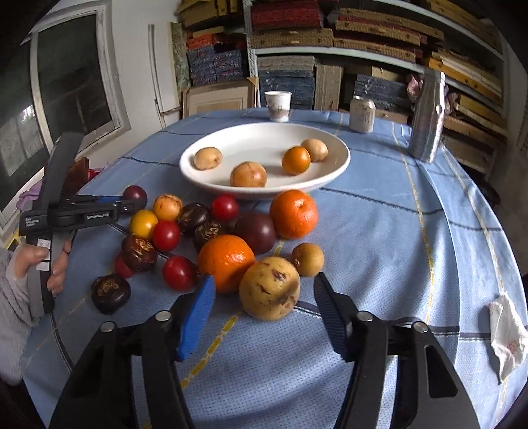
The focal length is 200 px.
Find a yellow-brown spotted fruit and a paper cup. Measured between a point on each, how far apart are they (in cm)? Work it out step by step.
Yellow-brown spotted fruit: at (269, 288), depth ≈ 11.8 cm
Paper cup: at (277, 106), depth ≈ 47.7 cm
Gap across the image ≈ 35.7 cm
Depth gap = 47.7 − 11.8 = 35.9 cm
Distance = √(gap across the image² + depth gap²) = √(35.7² + 35.9²) = 50.6 cm
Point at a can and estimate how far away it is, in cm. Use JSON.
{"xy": [362, 114], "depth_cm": 39.7}
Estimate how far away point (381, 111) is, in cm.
98.6
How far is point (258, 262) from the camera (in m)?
0.135
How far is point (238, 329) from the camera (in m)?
0.134
